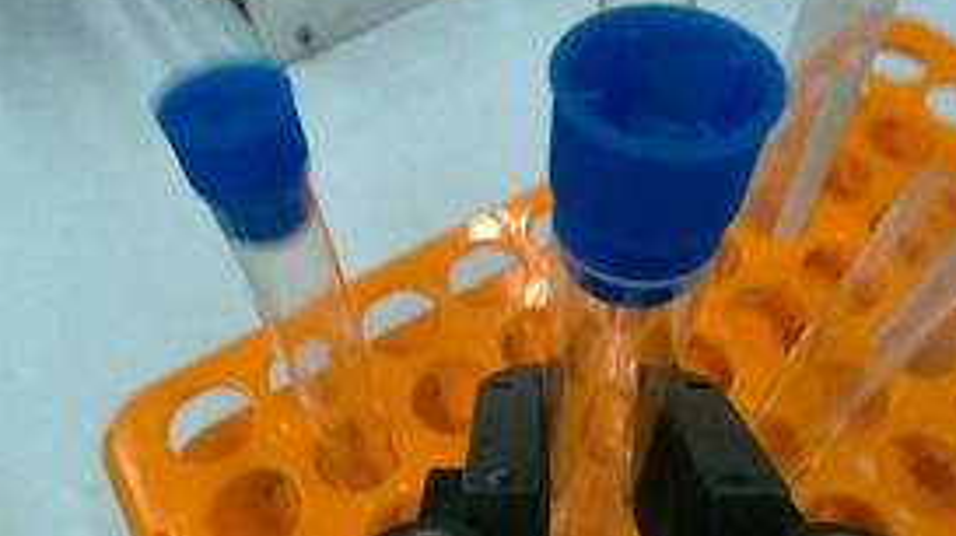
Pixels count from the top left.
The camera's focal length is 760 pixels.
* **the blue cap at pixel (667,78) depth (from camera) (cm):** 5.8
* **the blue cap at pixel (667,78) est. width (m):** 0.014
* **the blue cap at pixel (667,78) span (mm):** 21
